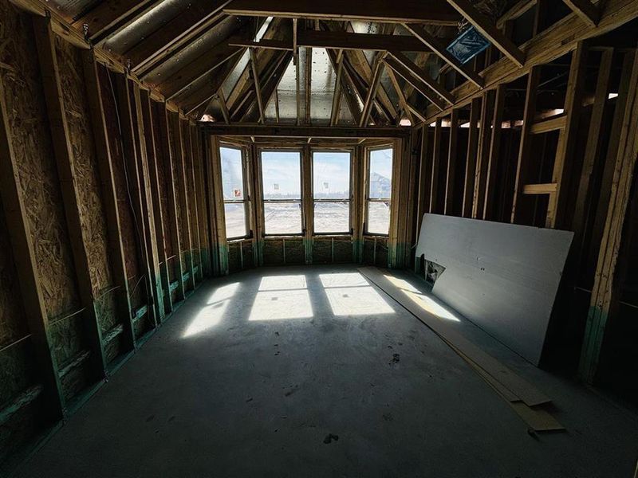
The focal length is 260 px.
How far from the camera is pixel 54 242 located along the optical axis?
2.19 m

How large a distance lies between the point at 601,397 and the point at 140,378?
168 inches

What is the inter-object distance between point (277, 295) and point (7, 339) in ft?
10.6

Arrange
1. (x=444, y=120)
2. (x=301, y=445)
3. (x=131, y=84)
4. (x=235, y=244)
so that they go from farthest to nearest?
(x=235, y=244) > (x=444, y=120) > (x=131, y=84) > (x=301, y=445)

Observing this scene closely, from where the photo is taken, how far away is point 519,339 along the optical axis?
2.91 metres

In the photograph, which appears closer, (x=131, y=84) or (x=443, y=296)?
(x=131, y=84)

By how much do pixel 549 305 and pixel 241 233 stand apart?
19.0 feet

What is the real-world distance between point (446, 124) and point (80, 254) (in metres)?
6.17

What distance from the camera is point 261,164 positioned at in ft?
20.9

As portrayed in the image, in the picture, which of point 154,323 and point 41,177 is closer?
point 41,177

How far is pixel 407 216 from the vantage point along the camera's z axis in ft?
19.2

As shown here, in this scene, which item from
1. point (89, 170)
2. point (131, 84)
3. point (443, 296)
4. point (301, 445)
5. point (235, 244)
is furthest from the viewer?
point (235, 244)

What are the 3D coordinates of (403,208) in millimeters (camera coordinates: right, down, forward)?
(1912, -691, 5863)

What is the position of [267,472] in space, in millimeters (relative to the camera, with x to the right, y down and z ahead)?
(-335, 1523, 1694)

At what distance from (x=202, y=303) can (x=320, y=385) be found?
2.77 metres

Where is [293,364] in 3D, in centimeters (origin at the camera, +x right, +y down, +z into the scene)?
(-27, 135, 279)

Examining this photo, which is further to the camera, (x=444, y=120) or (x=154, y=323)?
(x=444, y=120)

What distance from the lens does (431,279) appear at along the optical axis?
516cm

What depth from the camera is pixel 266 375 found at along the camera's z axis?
2621 mm

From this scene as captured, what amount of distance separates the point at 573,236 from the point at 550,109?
124 inches

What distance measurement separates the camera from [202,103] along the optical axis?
479cm

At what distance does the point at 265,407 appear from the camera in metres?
2.22

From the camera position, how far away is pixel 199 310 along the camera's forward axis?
412cm
